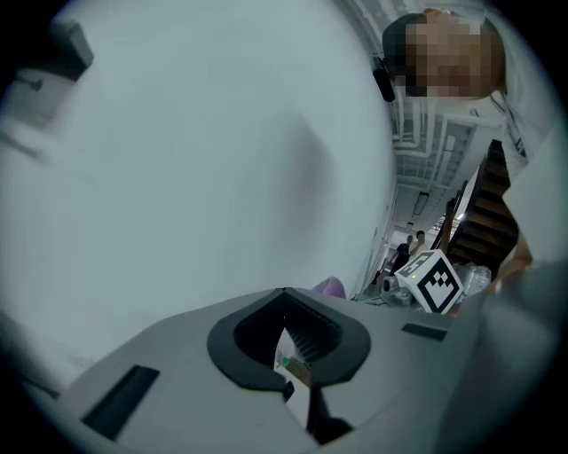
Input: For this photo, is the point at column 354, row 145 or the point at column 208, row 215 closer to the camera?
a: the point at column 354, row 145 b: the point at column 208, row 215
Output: b
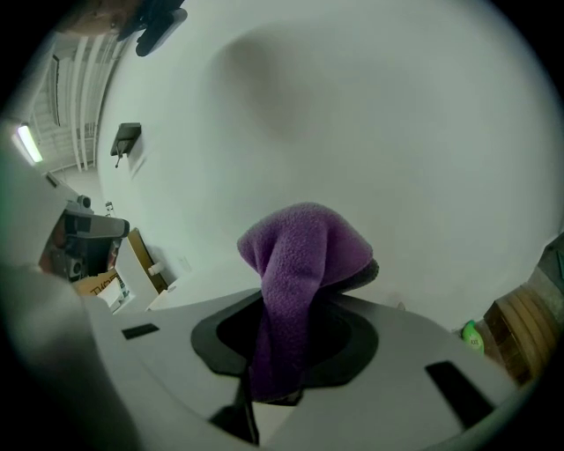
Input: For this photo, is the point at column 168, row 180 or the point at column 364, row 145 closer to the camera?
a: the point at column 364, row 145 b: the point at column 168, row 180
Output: a
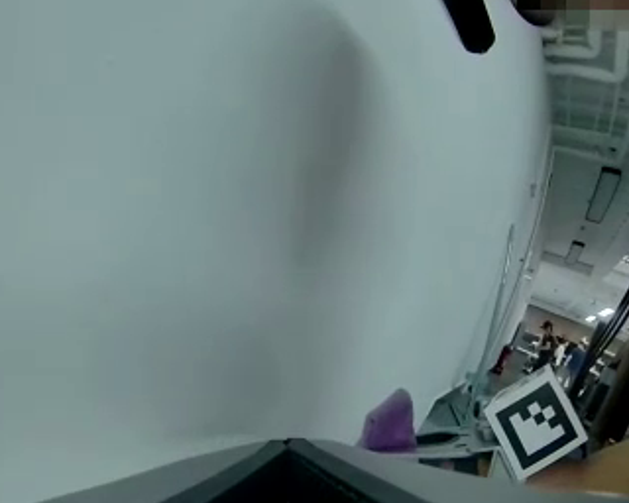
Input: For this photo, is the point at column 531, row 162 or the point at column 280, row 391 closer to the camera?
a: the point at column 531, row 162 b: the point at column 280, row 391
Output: b
